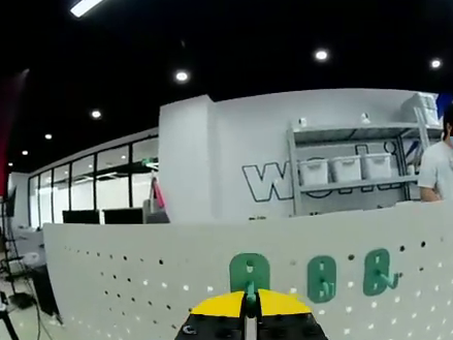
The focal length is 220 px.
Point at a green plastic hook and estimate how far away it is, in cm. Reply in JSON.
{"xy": [250, 275], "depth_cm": 12.9}
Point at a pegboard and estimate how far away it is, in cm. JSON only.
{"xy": [176, 275], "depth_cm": 19.5}
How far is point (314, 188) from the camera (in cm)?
201.8
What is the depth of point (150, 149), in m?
3.419
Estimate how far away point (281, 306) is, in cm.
9.1
